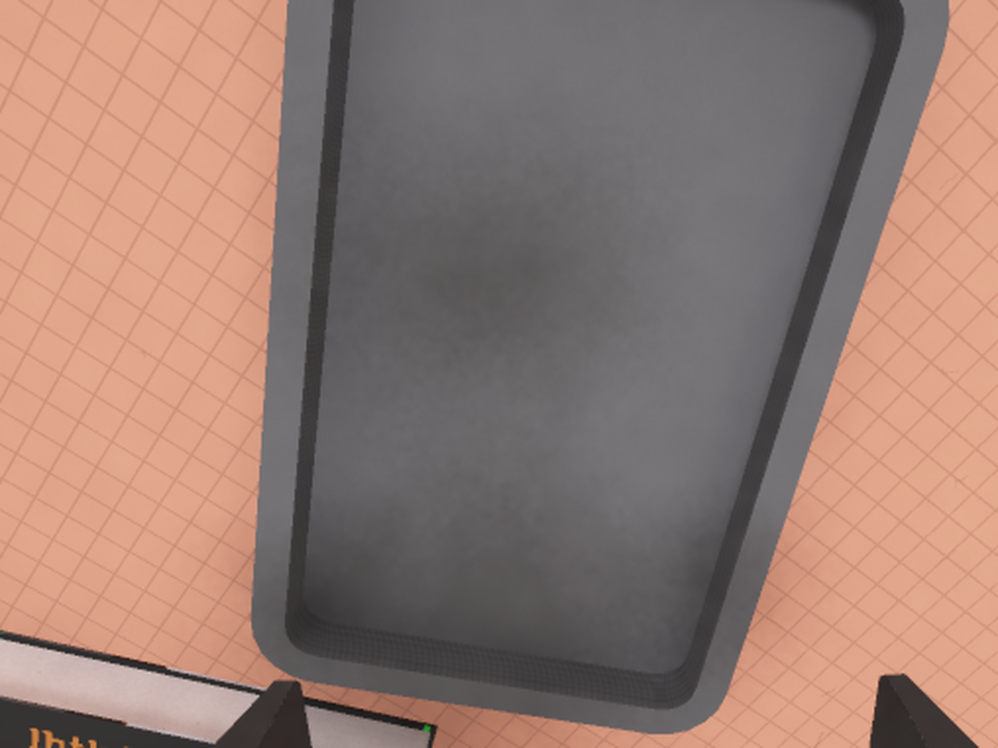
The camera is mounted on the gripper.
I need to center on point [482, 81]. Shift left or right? left
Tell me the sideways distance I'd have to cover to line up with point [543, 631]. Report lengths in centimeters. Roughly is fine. 1 centimeter to the left
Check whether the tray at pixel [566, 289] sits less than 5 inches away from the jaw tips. yes
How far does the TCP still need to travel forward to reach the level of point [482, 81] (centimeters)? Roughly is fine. 9 centimeters
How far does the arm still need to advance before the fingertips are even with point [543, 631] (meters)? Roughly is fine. 0.09 meters
